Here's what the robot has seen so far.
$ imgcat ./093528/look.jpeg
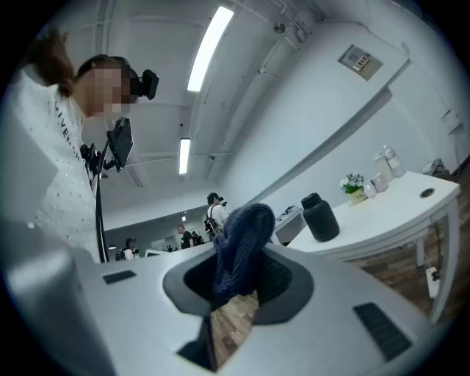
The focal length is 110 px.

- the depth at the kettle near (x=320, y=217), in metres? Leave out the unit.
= 0.43
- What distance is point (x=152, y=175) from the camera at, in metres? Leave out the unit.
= 3.25
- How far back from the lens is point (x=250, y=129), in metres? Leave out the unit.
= 2.60
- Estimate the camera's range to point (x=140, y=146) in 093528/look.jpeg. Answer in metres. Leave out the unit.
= 2.21
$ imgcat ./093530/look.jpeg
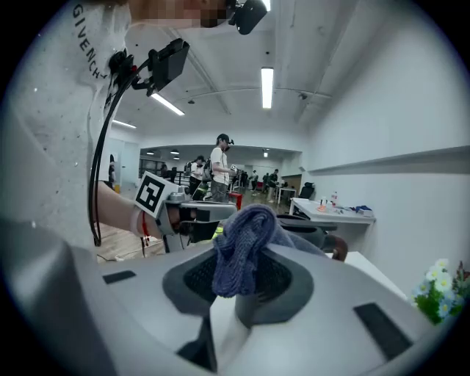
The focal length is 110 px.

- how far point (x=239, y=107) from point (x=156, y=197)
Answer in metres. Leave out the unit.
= 4.42
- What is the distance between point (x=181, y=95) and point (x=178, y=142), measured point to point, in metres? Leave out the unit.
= 2.03
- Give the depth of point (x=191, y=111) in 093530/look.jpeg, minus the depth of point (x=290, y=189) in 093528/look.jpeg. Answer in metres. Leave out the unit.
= 1.78
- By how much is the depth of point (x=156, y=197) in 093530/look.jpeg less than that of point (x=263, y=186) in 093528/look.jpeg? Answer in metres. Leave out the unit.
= 2.52
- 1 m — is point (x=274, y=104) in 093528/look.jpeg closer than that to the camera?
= No.
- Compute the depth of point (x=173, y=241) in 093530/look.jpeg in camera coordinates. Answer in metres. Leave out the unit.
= 0.19
